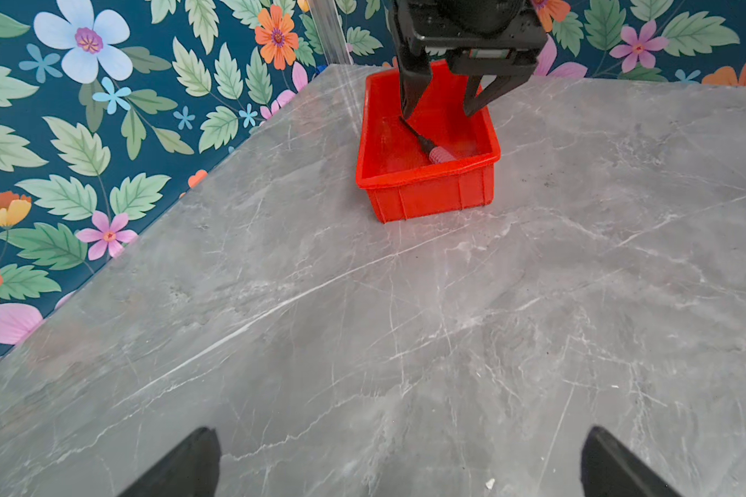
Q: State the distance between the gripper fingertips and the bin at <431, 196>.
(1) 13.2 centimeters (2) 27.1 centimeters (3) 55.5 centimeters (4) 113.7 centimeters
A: (2) 27.1 centimeters
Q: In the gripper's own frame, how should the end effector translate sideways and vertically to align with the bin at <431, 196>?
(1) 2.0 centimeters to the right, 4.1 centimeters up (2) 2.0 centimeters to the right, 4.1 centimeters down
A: (2) 2.0 centimeters to the right, 4.1 centimeters down
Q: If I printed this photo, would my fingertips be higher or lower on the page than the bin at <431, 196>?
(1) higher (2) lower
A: (2) lower
